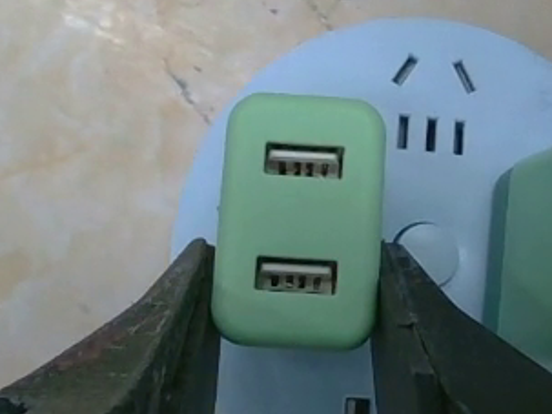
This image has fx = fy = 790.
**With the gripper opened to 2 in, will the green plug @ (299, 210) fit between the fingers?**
yes

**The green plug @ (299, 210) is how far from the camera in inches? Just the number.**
4.8

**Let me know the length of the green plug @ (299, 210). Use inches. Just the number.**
1.5

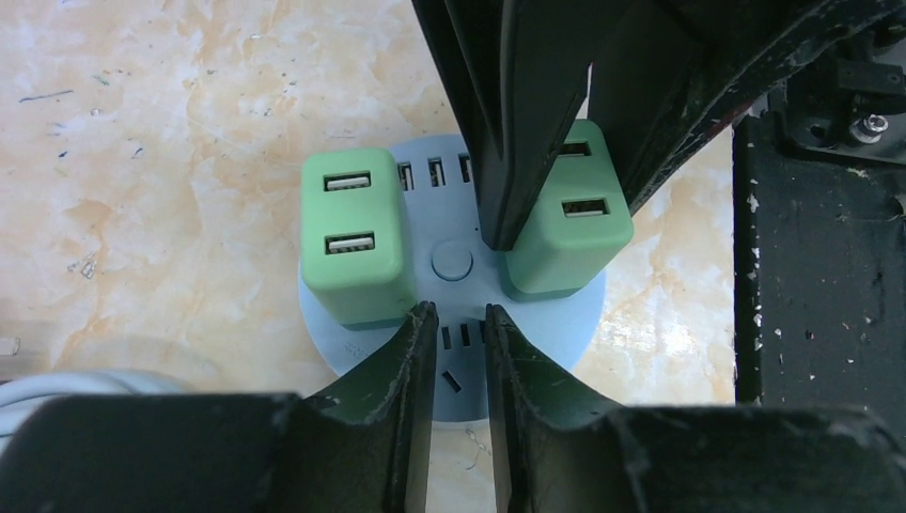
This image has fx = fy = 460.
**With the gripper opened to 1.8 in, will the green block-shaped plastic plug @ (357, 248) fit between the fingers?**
yes

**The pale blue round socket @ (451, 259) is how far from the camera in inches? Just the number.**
6.3

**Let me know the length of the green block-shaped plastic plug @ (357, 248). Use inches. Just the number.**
1.9

